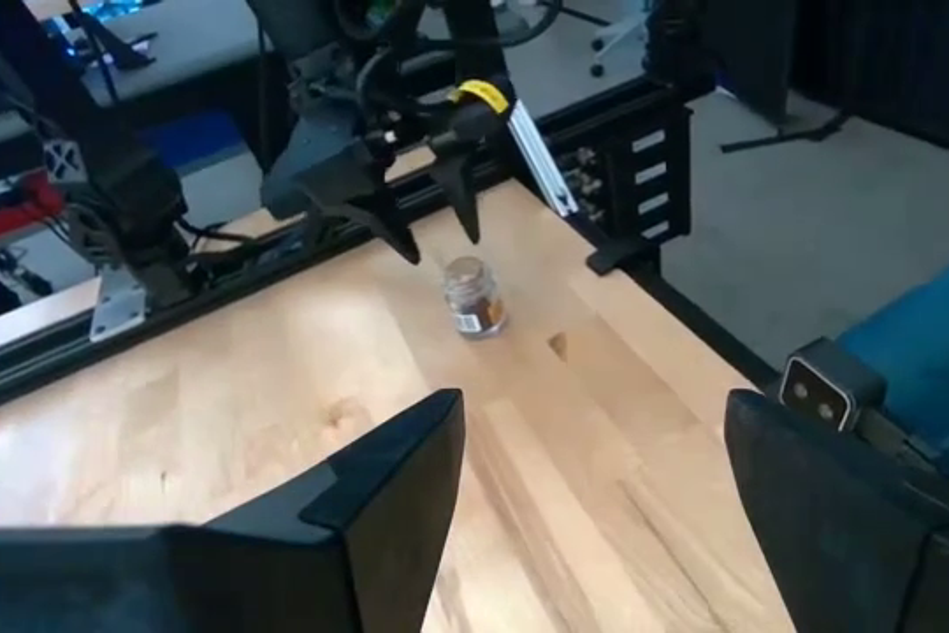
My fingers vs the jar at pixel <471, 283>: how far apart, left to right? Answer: 6.6 centimetres left
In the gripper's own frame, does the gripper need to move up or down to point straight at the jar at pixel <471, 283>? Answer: down
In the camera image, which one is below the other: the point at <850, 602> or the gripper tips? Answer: the point at <850, 602>
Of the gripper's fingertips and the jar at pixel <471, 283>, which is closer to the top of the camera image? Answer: the jar at pixel <471, 283>
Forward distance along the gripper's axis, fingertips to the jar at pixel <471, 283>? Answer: approximately 31.7 centimetres
